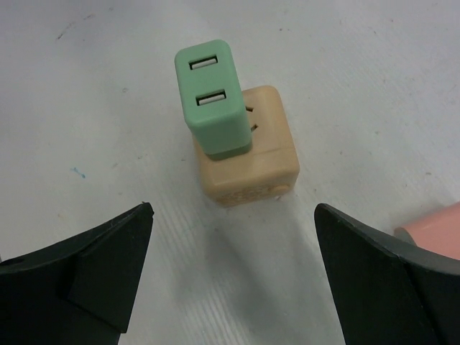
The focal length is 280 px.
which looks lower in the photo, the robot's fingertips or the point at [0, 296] The point at [0, 296].
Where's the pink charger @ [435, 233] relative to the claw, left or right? Right.
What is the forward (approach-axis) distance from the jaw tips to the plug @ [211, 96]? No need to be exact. 2 cm.
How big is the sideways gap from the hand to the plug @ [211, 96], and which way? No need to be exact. 1 cm left.
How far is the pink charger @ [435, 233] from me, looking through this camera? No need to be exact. 16 cm.
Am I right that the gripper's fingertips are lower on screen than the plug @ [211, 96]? Yes.
